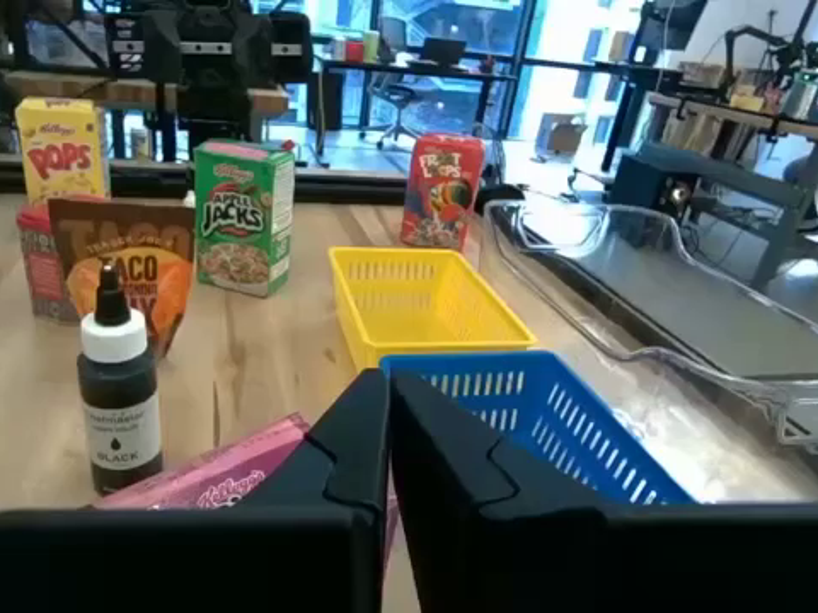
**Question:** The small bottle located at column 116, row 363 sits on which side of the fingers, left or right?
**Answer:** left

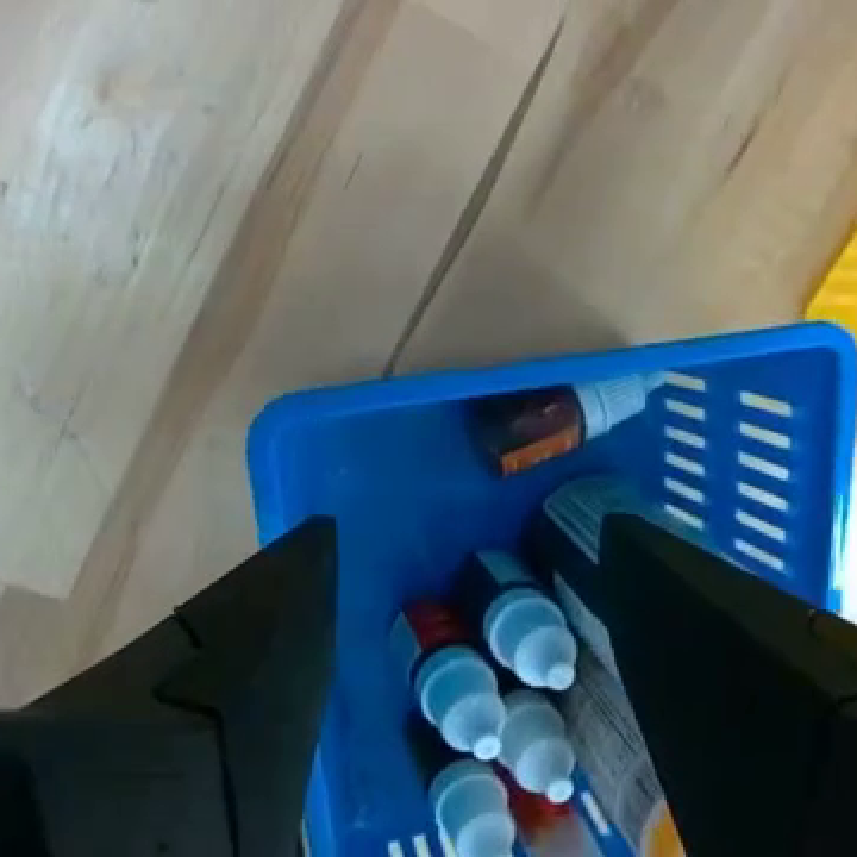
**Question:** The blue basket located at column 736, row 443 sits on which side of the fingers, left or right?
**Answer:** right

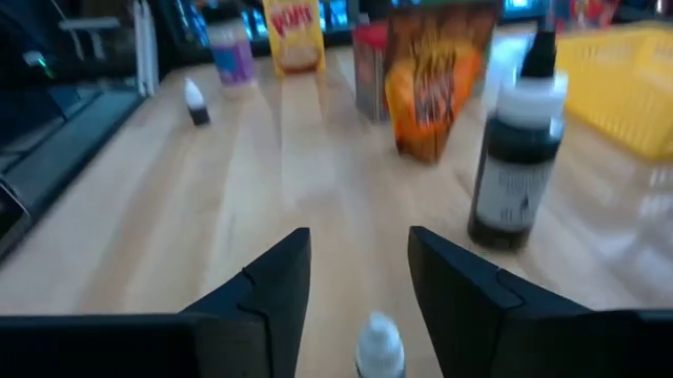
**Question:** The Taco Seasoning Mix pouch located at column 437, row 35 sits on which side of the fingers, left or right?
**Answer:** right

